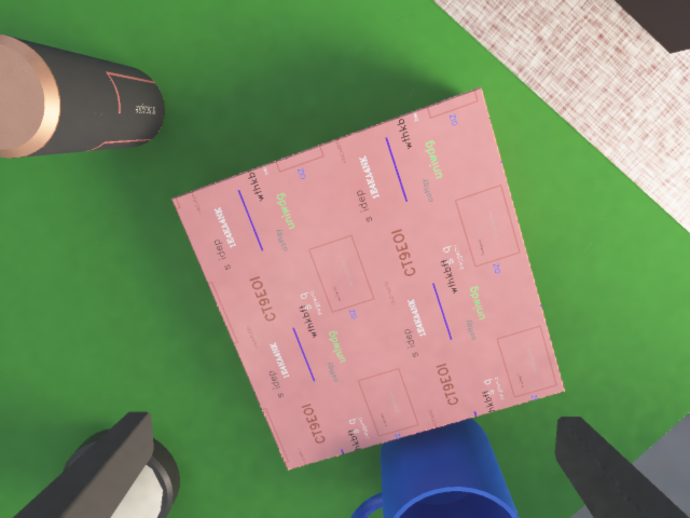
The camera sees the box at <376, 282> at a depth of 322 mm.
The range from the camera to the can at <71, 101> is 241 mm.
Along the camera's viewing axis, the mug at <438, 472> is 332 mm out.
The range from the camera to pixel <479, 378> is 335 mm.
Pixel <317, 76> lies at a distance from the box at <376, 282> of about 144 mm.
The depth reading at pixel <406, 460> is 357 mm.
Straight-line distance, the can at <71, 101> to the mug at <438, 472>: 293 mm.
